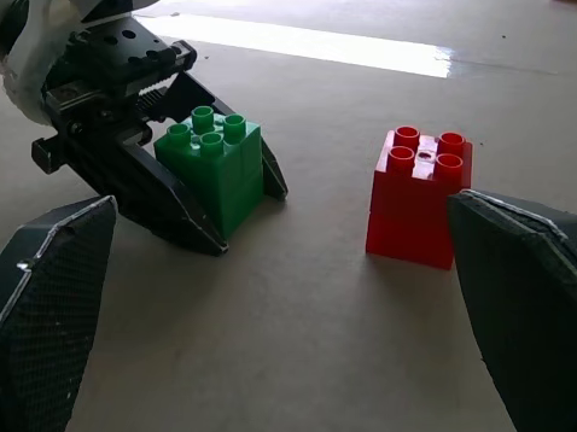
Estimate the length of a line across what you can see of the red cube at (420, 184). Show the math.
Real size ≈ 4.6 cm
Edges: (405, 259), (431, 136)
Size in the image = √((431 − 405)² + (259 − 136)²) = 126 px
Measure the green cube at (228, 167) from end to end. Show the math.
Real size ≈ 4.5 cm
Edges: (191, 122), (258, 203)
Size in the image = √((258 − 191)² + (203 − 122)²) = 105 px
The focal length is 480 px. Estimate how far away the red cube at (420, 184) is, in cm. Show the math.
Distance = focal length × real size ÷ size in the image = 480 × 4.6 ÷ 126 = 17.5 cm
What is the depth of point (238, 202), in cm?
19.7
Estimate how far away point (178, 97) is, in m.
0.23
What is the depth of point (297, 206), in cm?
20.6
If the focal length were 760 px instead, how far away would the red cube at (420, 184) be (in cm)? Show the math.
Distance = focal length × real size ÷ size in the image = 760 × 4.6 ÷ 126 = 27.7 cm
